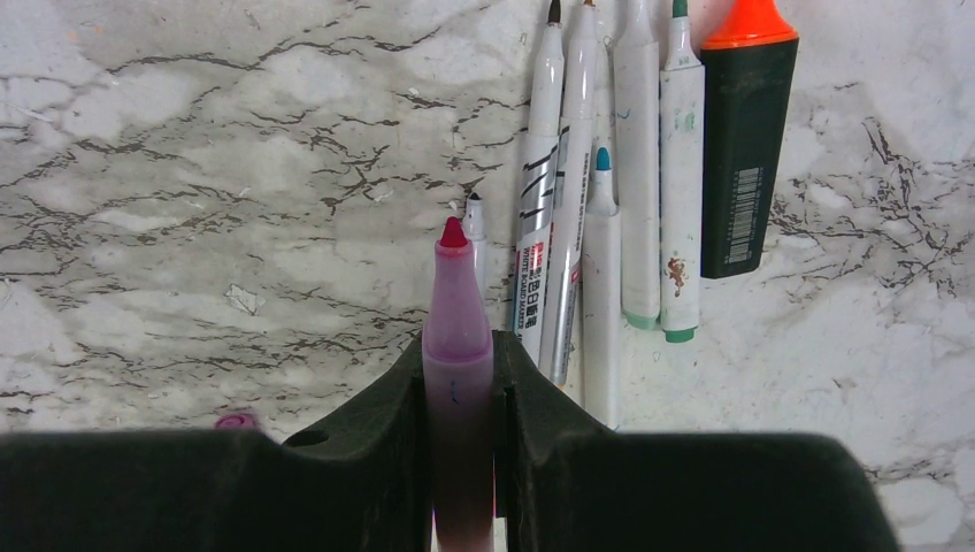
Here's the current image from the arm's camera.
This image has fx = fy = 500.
(1) Reading the image line by line, starting at the top like a page of text, which of the orange cap @ x=753, y=28 or the green cap @ x=682, y=336 comes later?
Solution: the green cap
(2) If you faced the camera, which of your ears, left or right, would be nearer to the green cap @ x=682, y=336?
Solution: left
(3) Suppose the image is mirrored top-to-bottom; is the green cap @ x=682, y=336 then positioned lower in it than the orange cap @ x=753, y=28?
Solution: no
